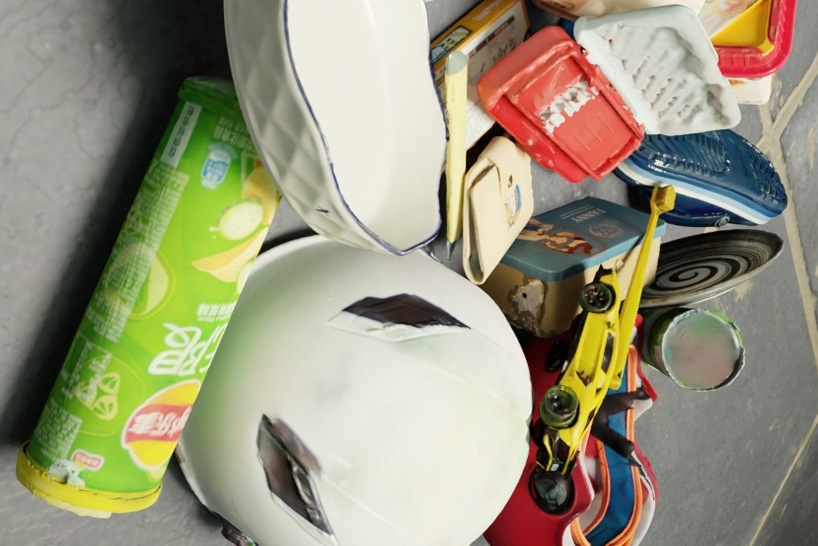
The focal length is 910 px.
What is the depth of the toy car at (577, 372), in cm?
63.6
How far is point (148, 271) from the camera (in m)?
0.431
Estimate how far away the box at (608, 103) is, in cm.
65.6
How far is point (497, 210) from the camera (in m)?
0.657
